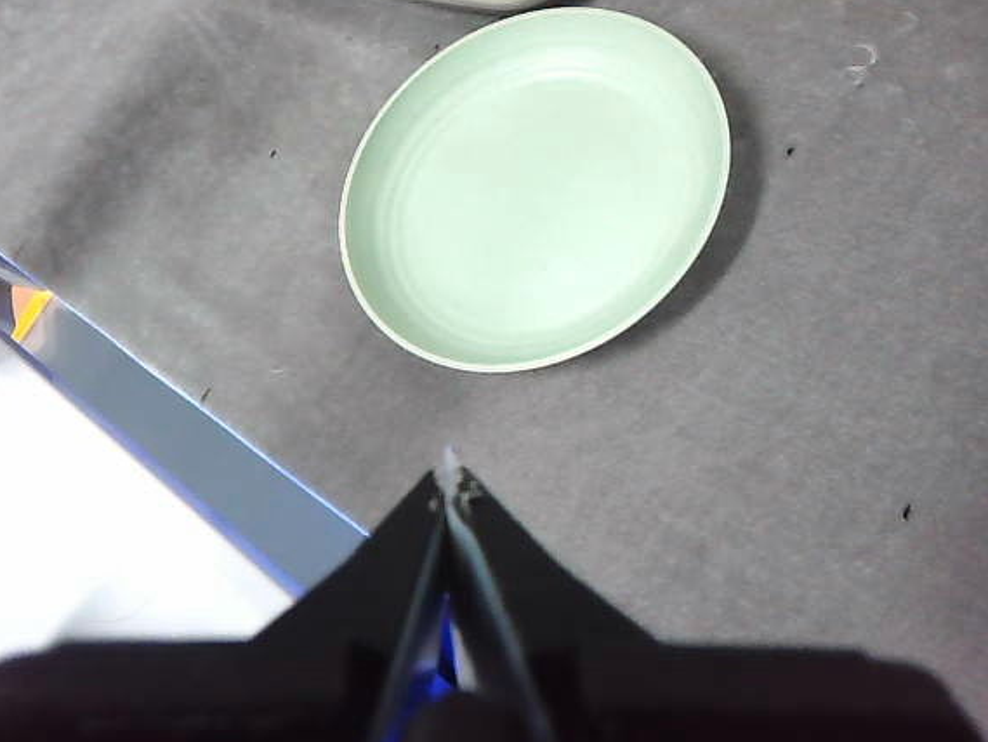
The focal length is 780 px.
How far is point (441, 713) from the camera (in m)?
0.070
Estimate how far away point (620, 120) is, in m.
0.390
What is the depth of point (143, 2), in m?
0.599
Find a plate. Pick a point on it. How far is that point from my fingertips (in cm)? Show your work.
Where the fingertips would meet: pixel (449, 489), depth ≈ 13.4 cm
Plate: pixel (540, 185), depth ≈ 39.9 cm
Forward = object depth - fingertip depth = 39.9 - 13.4 = 26.5 cm
Right of the fingertips ≈ 4.7 cm
Down from the fingertips ≈ -10.4 cm
Total distance = sqrt(forward^2 + right^2 + down^2) = sqrt(26.5^2 + 4.7^2 + (-10.4)^2) = 28.9 cm
